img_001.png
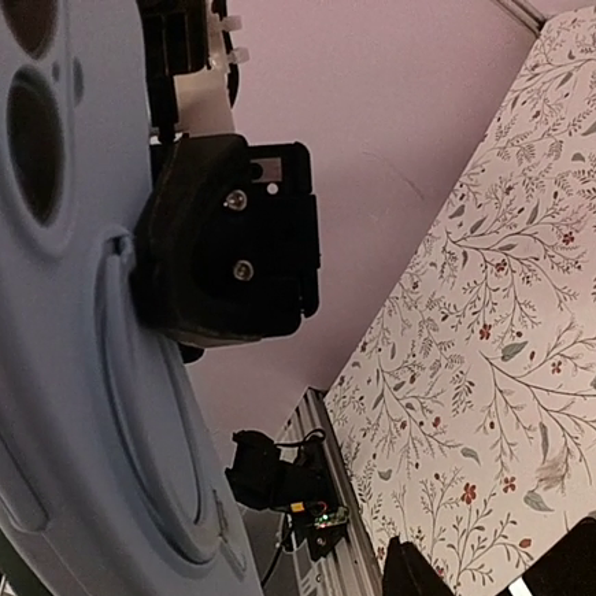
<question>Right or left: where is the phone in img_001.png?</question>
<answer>right</answer>
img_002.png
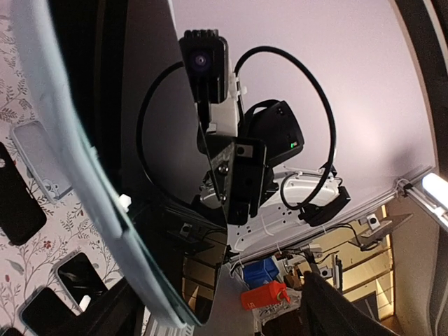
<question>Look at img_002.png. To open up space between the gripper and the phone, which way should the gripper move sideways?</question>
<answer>right</answer>
